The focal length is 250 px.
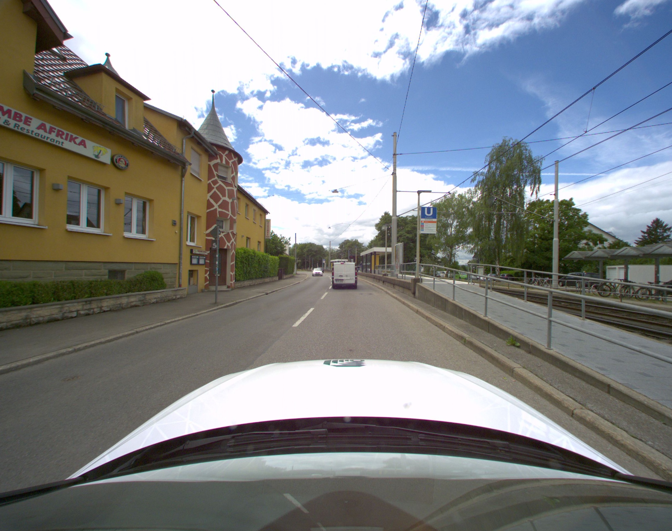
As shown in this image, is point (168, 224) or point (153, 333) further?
point (168, 224)

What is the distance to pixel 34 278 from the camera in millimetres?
6951

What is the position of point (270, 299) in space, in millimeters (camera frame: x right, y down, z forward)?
(-3491, 1725, 12441)

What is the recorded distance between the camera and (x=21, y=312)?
5773 millimetres

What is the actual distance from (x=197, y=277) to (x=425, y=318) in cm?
1154

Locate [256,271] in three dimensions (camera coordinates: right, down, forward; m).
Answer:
(-6.80, 0.56, 20.22)

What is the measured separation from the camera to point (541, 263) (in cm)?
3704

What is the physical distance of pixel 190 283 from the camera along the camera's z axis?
13.0 meters

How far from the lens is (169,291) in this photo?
10.4 m

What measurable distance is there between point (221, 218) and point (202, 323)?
370 inches

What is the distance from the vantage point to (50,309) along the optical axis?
6.34 m

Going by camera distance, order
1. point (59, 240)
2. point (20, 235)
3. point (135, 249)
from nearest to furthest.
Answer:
1. point (20, 235)
2. point (59, 240)
3. point (135, 249)

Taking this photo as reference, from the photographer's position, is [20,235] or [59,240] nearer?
[20,235]

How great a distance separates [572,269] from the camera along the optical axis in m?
39.1

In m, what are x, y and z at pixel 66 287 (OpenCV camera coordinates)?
(-7.73, 0.64, 7.09)

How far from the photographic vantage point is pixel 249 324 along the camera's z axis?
6.78 m

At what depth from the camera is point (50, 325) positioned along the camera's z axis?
6.05 metres

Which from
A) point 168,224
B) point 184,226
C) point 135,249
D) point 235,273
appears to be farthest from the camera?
point 235,273

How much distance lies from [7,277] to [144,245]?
3.68 meters

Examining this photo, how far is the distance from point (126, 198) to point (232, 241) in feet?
20.1

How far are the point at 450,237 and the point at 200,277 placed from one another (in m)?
35.3

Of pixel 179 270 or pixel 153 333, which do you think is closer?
pixel 153 333

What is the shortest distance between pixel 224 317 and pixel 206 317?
0.64 meters
